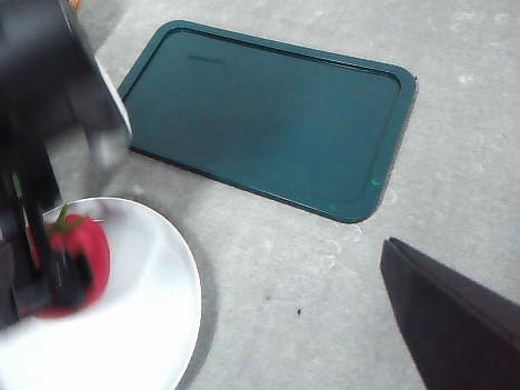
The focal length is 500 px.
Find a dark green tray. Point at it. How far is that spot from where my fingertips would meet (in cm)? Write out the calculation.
Where the fingertips would meet: at (200, 255), depth ≈ 12.3 cm
Dark green tray: at (297, 126), depth ≈ 44.8 cm
Forward = object depth - fingertip depth = 44.8 - 12.3 = 32.5 cm
Right of the fingertips ≈ 8.9 cm
Down from the fingertips ≈ -3.8 cm
Straight-line distance = √(forward² + right² + down²) = √(32.5² + 8.9² + (-3.8)²) = 33.9 cm
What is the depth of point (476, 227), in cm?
37.7
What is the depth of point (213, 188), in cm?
43.3
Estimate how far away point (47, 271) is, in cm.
29.8
